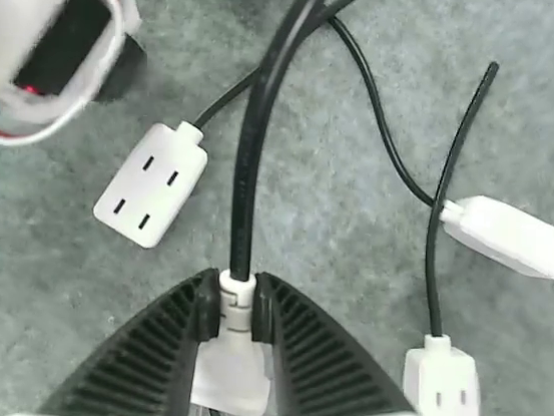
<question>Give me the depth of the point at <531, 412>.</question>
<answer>24.1 cm</answer>
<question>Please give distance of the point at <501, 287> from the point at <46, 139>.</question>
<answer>23.3 cm</answer>
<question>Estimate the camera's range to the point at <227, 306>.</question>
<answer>12.6 cm</answer>
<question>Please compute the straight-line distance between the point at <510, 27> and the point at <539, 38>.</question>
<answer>1.7 cm</answer>
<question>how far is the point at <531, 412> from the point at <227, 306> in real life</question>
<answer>20.0 cm</answer>
